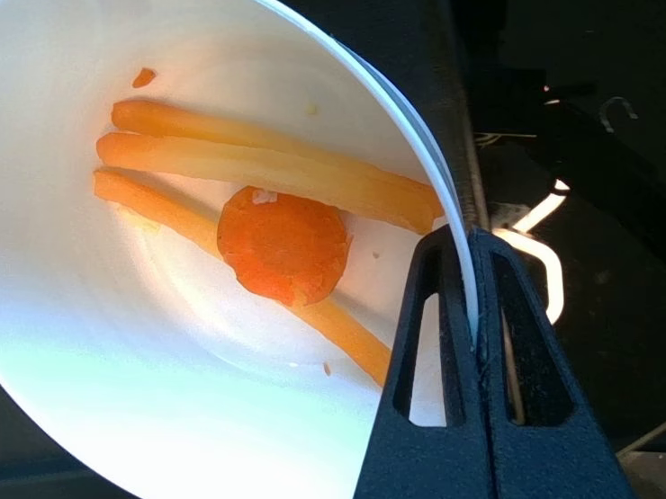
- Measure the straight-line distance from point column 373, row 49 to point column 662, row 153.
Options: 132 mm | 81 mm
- 132 mm
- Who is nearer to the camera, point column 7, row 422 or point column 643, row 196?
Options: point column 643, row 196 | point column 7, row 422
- point column 643, row 196
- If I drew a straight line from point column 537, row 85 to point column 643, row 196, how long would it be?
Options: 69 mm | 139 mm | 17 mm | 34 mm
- 69 mm
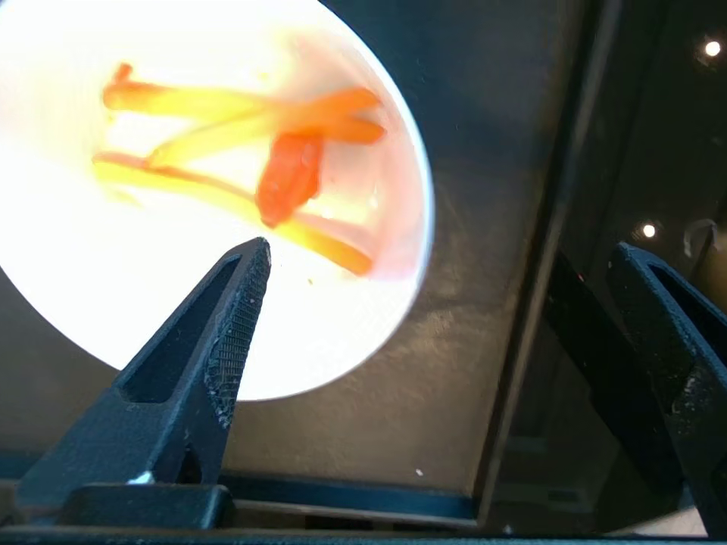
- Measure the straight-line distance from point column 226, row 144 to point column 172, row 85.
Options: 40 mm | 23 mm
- 23 mm
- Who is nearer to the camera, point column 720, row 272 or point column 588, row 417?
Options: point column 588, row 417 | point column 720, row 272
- point column 720, row 272
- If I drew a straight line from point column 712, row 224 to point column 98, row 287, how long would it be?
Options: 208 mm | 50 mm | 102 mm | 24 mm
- 208 mm
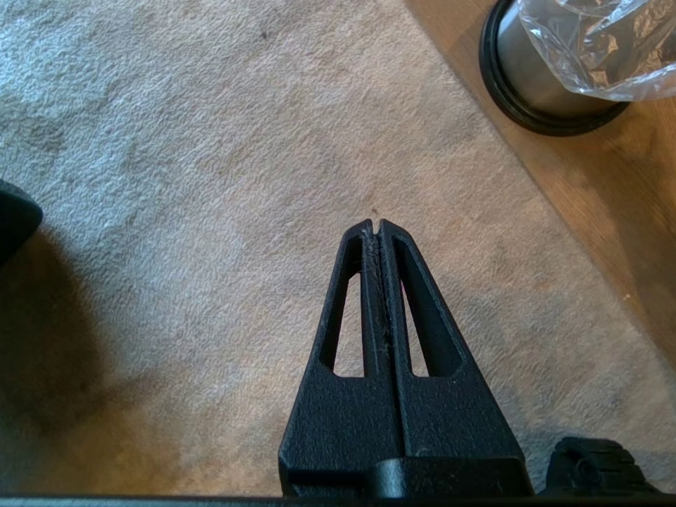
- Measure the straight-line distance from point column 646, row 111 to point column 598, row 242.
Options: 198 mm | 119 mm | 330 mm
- 198 mm
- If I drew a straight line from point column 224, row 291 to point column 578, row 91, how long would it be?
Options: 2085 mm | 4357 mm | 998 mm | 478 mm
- 478 mm
